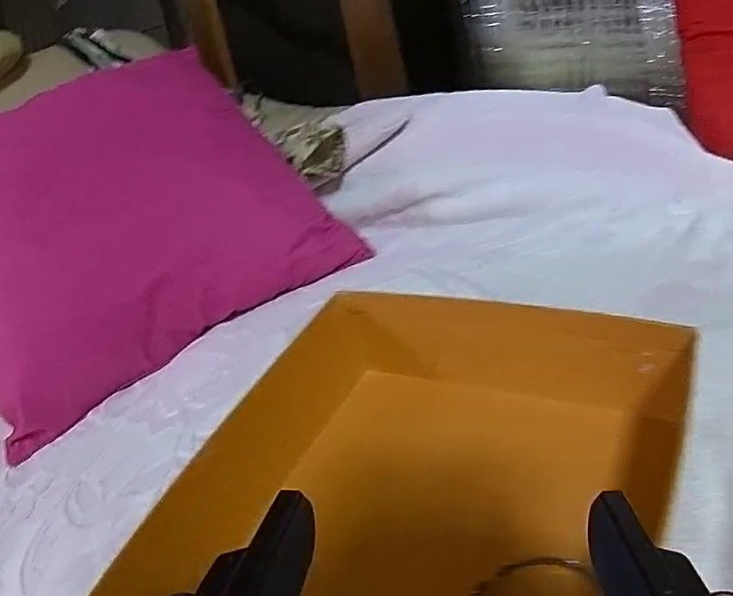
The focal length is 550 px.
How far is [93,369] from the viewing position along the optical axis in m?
0.422

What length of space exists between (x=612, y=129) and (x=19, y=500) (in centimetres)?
68.3

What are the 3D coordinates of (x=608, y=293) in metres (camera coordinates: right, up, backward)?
(0.174, 0.005, -0.369)

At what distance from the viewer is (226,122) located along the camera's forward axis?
21.83 inches

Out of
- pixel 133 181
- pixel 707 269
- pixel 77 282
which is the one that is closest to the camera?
pixel 707 269

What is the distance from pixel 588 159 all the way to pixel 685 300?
255 mm

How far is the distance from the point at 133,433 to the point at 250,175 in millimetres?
267

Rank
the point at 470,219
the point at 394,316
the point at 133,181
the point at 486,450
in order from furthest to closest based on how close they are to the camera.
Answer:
the point at 470,219 → the point at 133,181 → the point at 394,316 → the point at 486,450

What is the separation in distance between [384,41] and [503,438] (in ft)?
2.555

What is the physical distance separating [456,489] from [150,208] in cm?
36.9

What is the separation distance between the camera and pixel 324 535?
0.828 ft

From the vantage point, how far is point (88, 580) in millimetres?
274

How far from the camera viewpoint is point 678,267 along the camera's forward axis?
375 mm

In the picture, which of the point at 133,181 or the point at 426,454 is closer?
the point at 426,454

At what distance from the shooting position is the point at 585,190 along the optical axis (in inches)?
20.53

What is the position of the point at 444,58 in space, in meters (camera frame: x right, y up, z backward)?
(0.136, 0.470, -0.987)

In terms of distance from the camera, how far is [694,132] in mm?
660

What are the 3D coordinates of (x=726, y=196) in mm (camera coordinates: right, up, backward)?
(357, 114, -462)

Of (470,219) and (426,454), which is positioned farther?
(470,219)

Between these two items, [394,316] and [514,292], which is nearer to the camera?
[394,316]

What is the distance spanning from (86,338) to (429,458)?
0.309m

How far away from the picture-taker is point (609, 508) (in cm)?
9.7

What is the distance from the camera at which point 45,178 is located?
1.471ft
